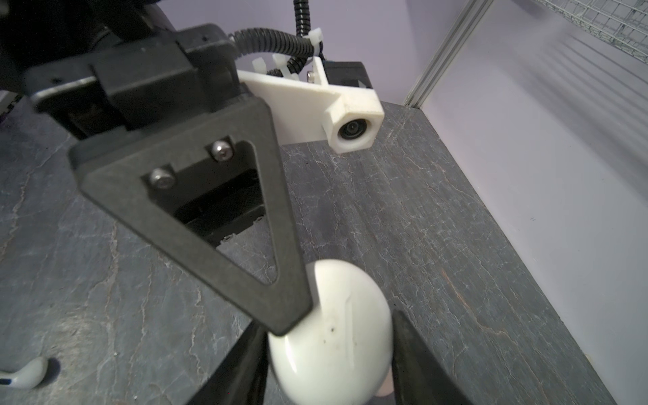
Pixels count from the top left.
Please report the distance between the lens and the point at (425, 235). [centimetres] 35.6 centimeters
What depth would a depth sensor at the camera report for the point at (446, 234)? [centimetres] 37.3 centimeters
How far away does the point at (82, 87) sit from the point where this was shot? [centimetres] 6.2 centimeters
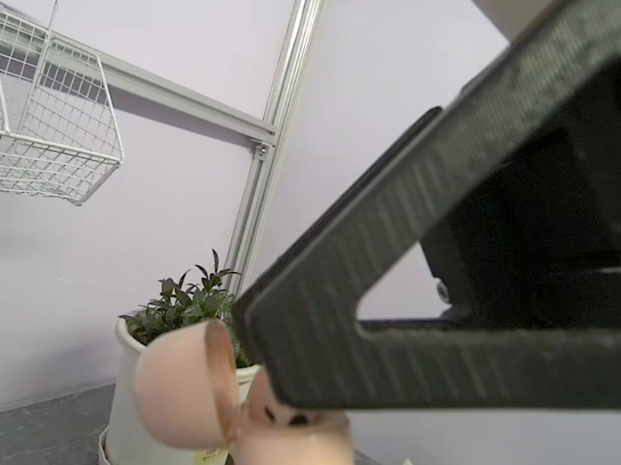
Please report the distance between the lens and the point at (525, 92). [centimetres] 7.0 centimeters
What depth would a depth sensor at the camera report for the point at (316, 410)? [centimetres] 7.4 centimeters
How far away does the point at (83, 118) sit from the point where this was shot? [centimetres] 58.3 centimeters
